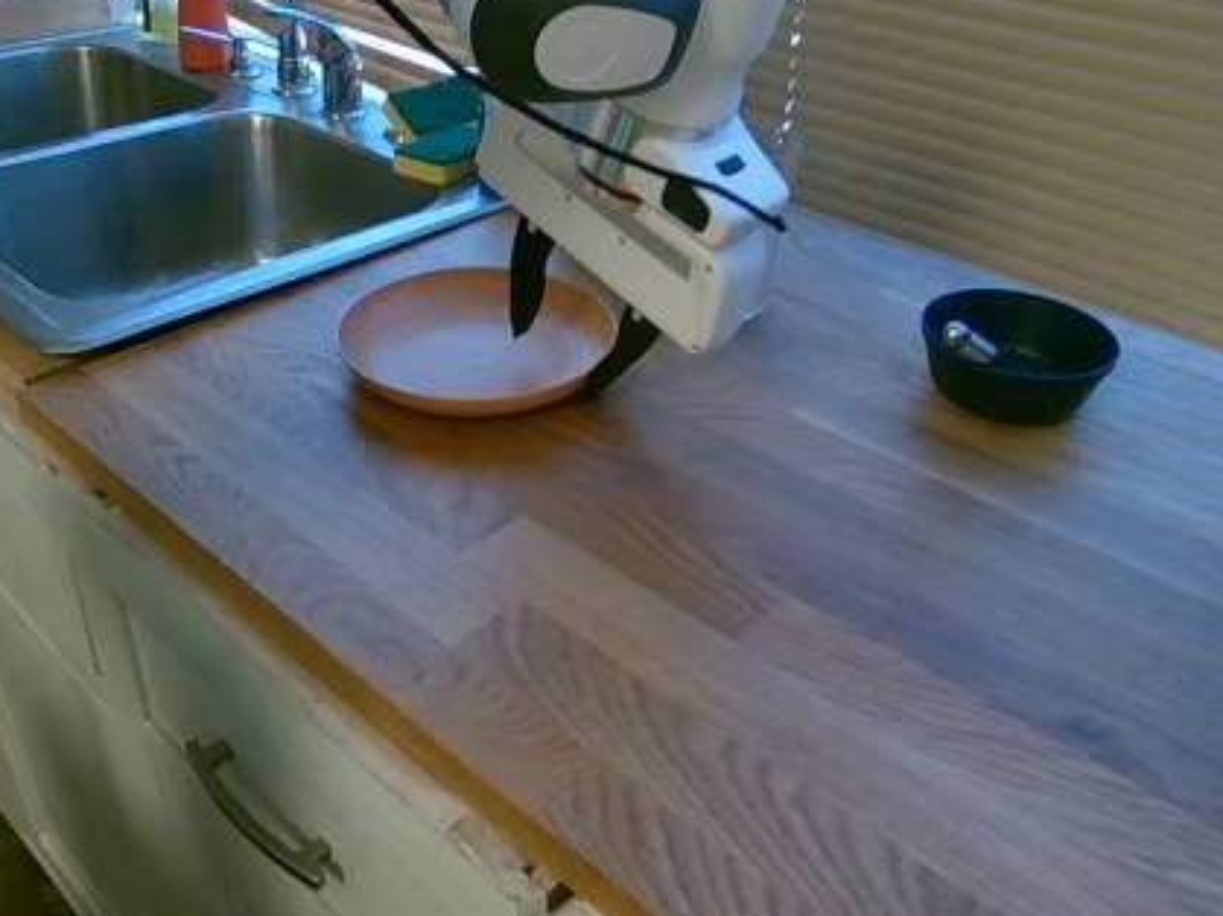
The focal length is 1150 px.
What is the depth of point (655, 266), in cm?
65.3
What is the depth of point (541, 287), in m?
0.760
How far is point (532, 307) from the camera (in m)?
0.771
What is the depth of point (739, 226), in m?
0.596
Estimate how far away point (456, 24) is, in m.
0.533
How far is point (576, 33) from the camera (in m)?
0.508
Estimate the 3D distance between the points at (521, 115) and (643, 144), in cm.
11.1
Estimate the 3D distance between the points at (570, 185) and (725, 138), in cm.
10.3
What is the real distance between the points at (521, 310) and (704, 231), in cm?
19.1
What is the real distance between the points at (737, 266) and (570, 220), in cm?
11.7
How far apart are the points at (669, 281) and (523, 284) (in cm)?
13.0
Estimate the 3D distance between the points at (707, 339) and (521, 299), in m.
0.158
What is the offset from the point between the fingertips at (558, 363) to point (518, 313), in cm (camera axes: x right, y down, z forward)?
-2.7, -3.3, -0.6
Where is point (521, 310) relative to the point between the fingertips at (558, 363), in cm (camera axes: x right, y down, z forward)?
-2.5, -3.4, -0.9
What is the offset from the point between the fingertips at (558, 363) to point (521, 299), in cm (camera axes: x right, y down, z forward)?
-2.5, -4.2, -1.4
